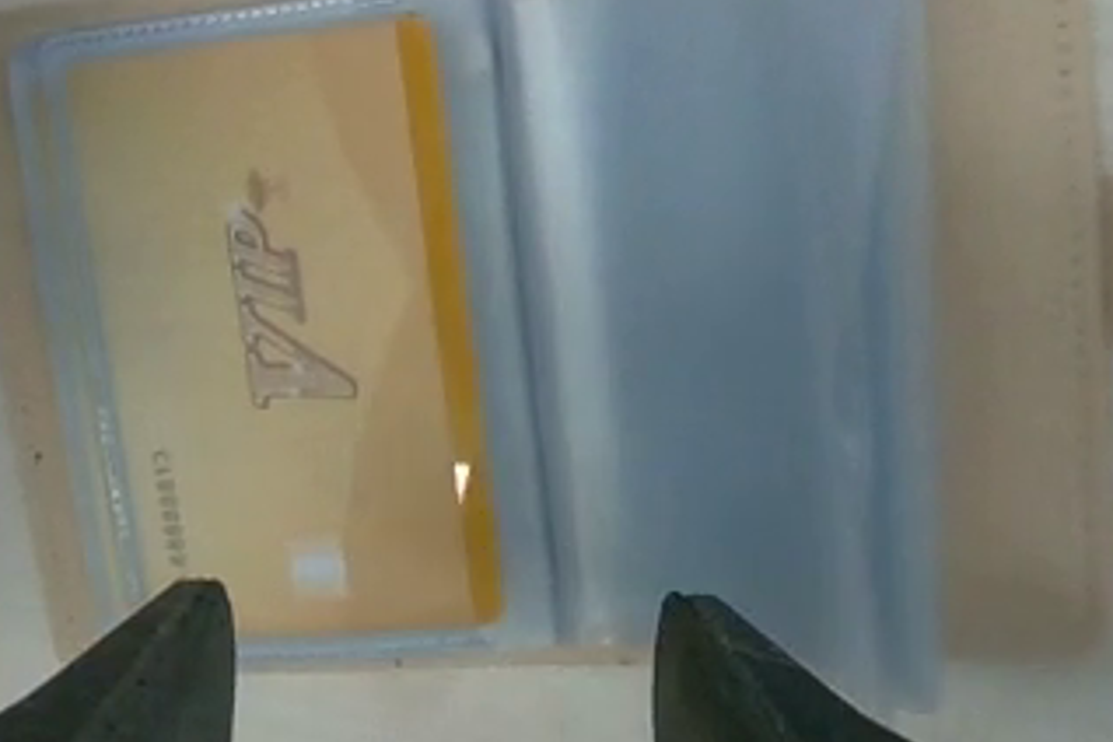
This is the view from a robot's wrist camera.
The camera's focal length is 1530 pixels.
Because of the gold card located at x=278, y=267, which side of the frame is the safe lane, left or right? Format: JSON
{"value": "right"}

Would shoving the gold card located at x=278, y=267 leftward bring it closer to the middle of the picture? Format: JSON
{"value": "no"}

